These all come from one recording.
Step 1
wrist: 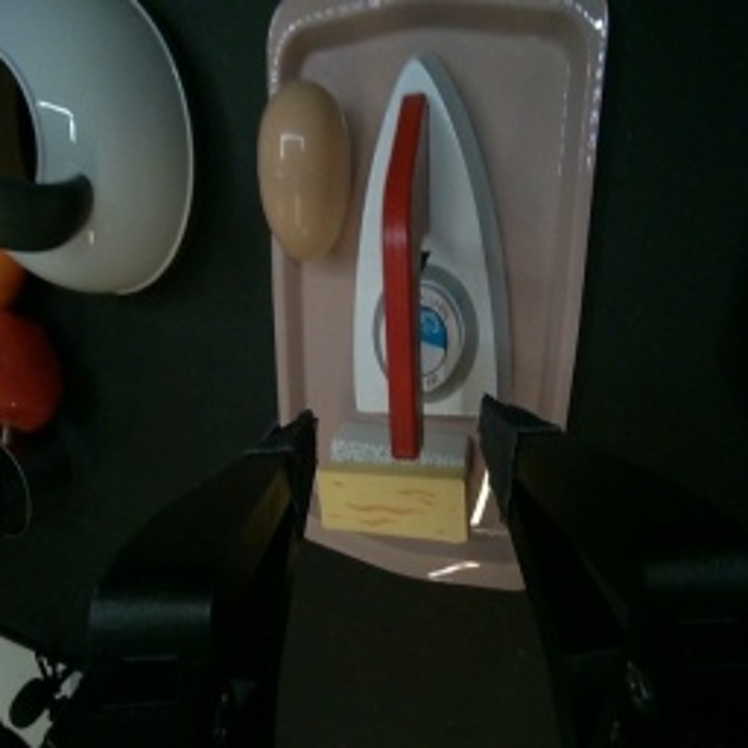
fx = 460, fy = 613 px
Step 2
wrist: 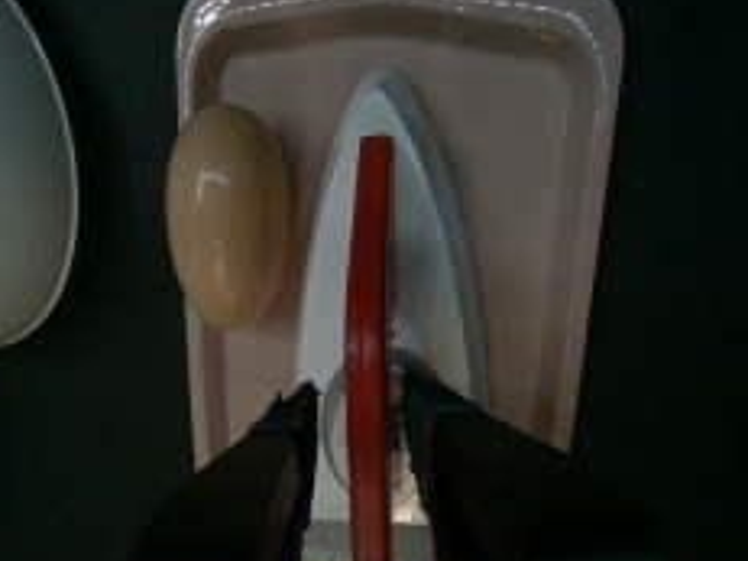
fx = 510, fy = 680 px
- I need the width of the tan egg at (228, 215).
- 42 millimetres
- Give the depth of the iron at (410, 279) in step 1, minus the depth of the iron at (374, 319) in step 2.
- 29 millimetres
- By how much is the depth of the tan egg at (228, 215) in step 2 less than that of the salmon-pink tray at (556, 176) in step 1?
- 38 millimetres
